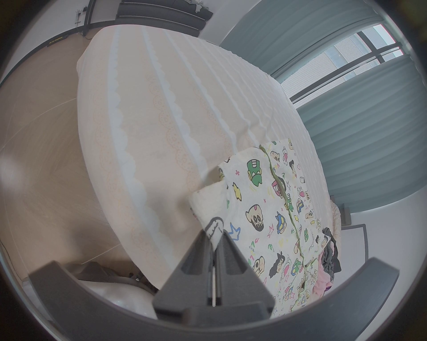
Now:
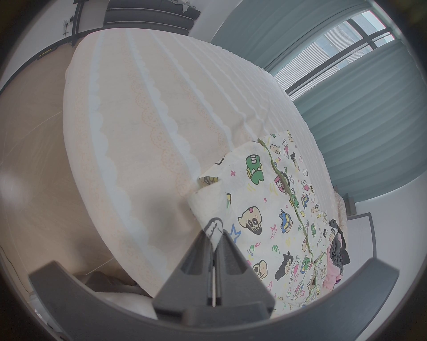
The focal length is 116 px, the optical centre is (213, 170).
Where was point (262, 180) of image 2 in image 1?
[261, 183]
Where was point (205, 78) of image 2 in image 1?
[215, 84]
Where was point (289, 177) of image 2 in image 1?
[286, 183]
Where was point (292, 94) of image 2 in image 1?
[297, 101]
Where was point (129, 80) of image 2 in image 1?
[147, 81]
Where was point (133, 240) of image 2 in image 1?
[146, 227]
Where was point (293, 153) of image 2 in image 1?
[291, 160]
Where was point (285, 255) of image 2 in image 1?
[278, 254]
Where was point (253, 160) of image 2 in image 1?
[254, 164]
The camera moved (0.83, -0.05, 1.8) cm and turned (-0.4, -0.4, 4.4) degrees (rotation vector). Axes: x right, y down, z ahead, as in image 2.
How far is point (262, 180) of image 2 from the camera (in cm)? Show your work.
Match in image 1: (261, 183)
Lens distortion: small
Corrected for the turn = (261, 183) rotated by (0.4, 0.4, -4.4) degrees = (263, 178)
Parallax in y = 178 - 180 = -2 px, too small to triangulate
Estimated depth ≈ 17.9 cm
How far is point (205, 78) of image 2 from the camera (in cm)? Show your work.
Match in image 1: (215, 84)
Lens distortion: too large to triangulate
Estimated depth ≈ 20.5 cm
